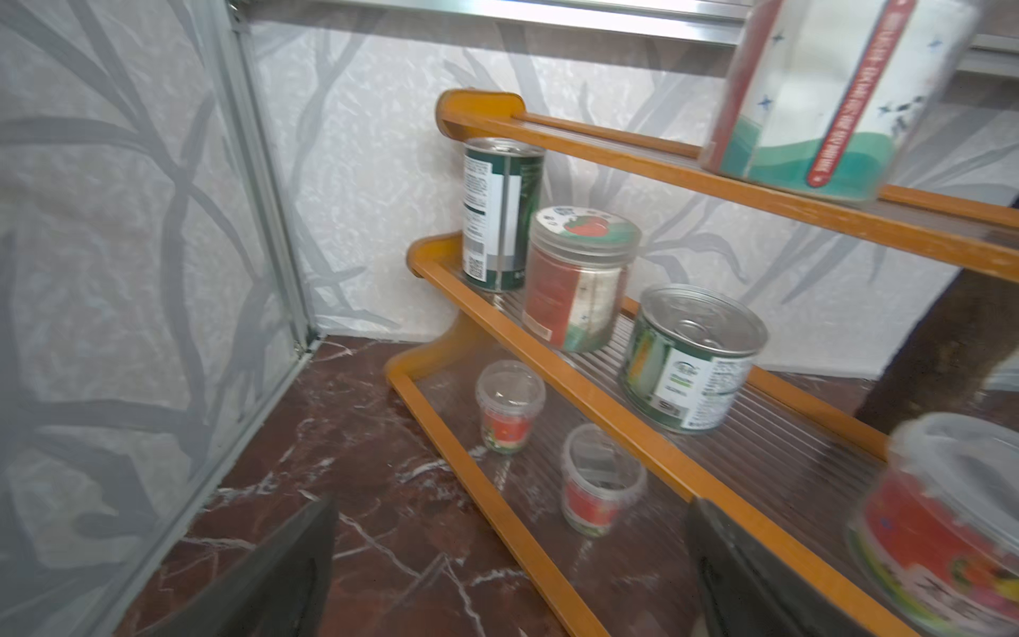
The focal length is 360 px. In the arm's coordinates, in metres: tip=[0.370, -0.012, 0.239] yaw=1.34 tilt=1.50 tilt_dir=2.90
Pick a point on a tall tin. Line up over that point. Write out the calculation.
Tall tin: at (498, 215)
Spot straight below the gripper: below the image
Error right in the image ≈ -0.008 m
Error up in the image ≈ 0.258 m
Image right, in the arm's axes = (cos(yaw), sin(yaw)) = (cos(1.34), sin(1.34)) = (0.229, 0.973)
Image up, in the arm's axes = (-sin(yaw), cos(yaw)) = (-0.973, 0.229)
Move = error right · image right + error up · image up = -0.008 · (0.229, 0.973) + 0.258 · (-0.973, 0.229) = (-0.253, 0.051) m
Goal = tip + move = (0.370, -0.012) + (-0.253, 0.051) = (0.117, 0.039) m
Length of the move = √((-0.253)² + 0.051²) = 0.258 m
Lined up to begin with (within 0.02 m)? 0.258 ≥ 0.02, so no
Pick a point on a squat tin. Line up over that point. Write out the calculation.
Squat tin: at (691, 358)
Spot straight below the gripper: below the image
Error right in the image ≈ 0.107 m
Error up in the image ≈ 0.107 m
Image right, in the arm's axes = (cos(yaw), sin(yaw)) = (cos(1.34), sin(1.34)) = (0.229, 0.973)
Image up, in the arm's axes = (-sin(yaw), cos(yaw)) = (-0.973, 0.229)
Move = error right · image right + error up · image up = 0.107 · (0.229, 0.973) + 0.107 · (-0.973, 0.229) = (-0.080, 0.129) m
Goal = tip + move = (0.370, -0.012) + (-0.080, 0.129) = (0.290, 0.117) m
Length of the move = √((-0.080)² + 0.129²) = 0.152 m
Lined up to begin with (within 0.02 m)? 0.152 ≥ 0.02, so no
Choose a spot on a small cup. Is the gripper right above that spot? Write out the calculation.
Small cup: at (509, 405)
Spot straight below the gripper: below the image
Error right in the image ≈ 0.016 m
Error up in the image ≈ 0.196 m
Image right, in the arm's axes = (cos(yaw), sin(yaw)) = (cos(1.34), sin(1.34)) = (0.229, 0.973)
Image up, in the arm's axes = (-sin(yaw), cos(yaw)) = (-0.973, 0.229)
Move = error right · image right + error up · image up = 0.016 · (0.229, 0.973) + 0.196 · (-0.973, 0.229) = (-0.187, 0.060) m
Goal = tip + move = (0.370, -0.012) + (-0.187, 0.060) = (0.183, 0.048) m
Length of the move = √((-0.187)² + 0.060²) = 0.196 m
Lined up (within 0.02 m)? 0.196 ≥ 0.02, so no
